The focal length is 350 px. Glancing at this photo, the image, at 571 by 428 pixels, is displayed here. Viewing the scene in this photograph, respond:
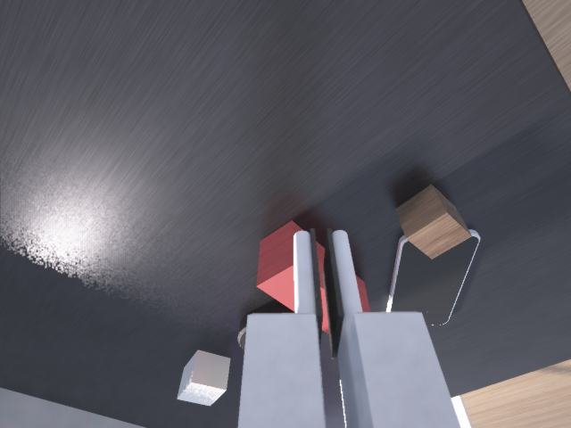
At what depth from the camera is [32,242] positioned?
12.82 inches

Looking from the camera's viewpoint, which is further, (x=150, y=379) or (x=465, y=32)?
(x=150, y=379)

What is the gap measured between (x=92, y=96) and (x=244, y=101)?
0.102 m

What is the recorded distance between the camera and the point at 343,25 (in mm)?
205

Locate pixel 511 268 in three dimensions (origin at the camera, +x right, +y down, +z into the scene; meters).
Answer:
(0.226, 0.055, 0.346)

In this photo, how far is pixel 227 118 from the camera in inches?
9.58

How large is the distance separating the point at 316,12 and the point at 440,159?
14.0 cm

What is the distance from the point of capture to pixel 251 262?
0.342 meters

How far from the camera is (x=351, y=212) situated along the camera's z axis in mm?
299

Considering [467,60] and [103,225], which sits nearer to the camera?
[467,60]

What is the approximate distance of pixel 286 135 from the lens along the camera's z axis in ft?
0.825

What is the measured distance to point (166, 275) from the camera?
0.356 metres

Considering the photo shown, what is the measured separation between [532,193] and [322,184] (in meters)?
0.173

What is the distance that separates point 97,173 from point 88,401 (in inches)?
18.86

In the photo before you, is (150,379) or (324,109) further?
(150,379)

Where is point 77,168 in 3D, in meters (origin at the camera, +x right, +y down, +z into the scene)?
(-0.163, -0.035, 0.272)

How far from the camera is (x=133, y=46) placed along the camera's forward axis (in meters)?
0.213
